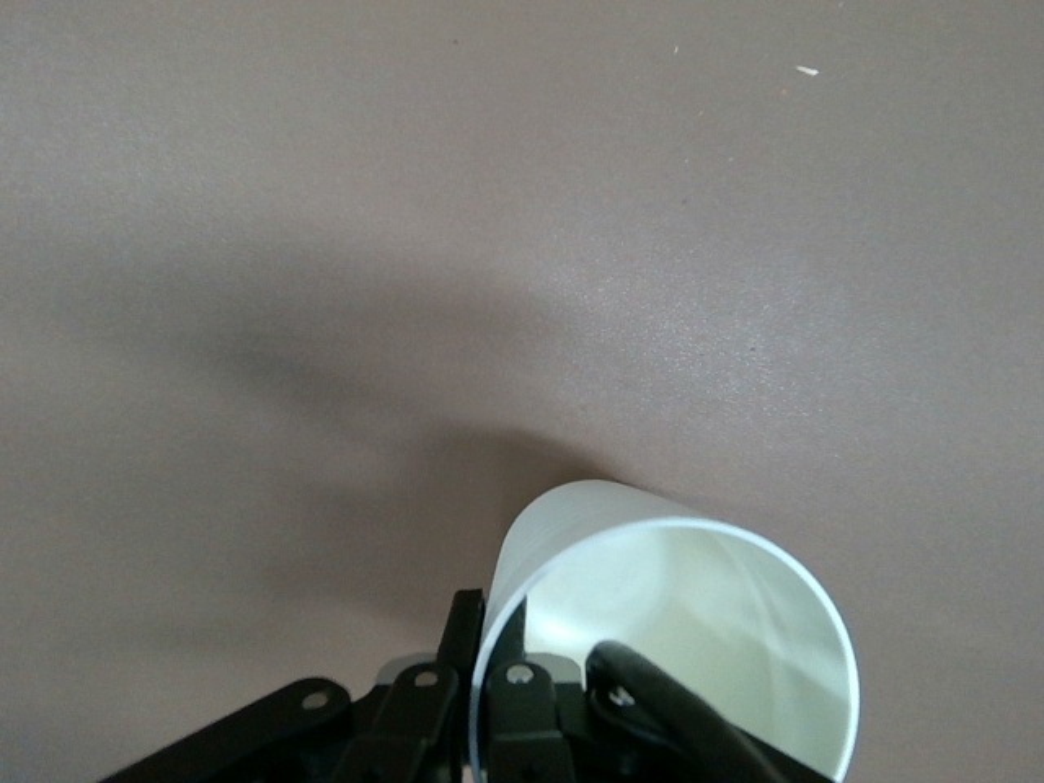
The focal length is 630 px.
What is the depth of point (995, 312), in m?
0.19
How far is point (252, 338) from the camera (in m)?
0.19
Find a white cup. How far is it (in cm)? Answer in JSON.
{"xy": [607, 561], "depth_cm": 18.9}
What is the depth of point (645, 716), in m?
0.10
